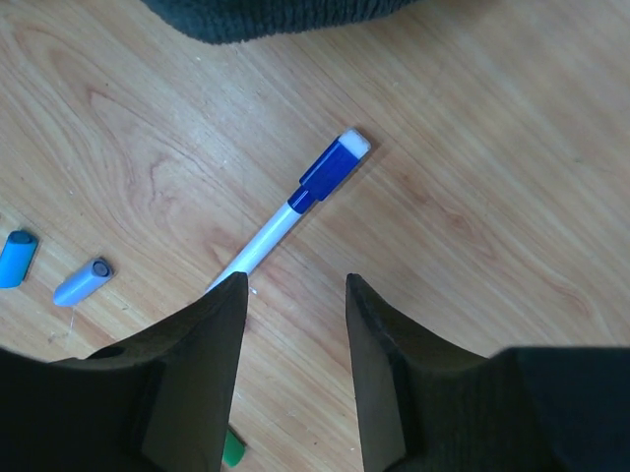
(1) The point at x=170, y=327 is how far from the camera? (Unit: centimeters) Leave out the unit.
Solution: 9.1
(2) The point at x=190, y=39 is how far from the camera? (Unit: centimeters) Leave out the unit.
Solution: 15.3
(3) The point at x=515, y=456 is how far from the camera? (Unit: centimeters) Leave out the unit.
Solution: 3.4
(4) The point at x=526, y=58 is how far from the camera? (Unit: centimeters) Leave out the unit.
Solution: 13.8
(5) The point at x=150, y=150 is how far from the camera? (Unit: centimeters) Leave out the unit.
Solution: 17.0
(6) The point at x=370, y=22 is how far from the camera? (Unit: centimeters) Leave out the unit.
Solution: 14.2
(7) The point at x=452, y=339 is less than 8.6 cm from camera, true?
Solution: nope
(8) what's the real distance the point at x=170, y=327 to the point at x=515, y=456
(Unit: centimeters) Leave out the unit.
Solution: 7.8
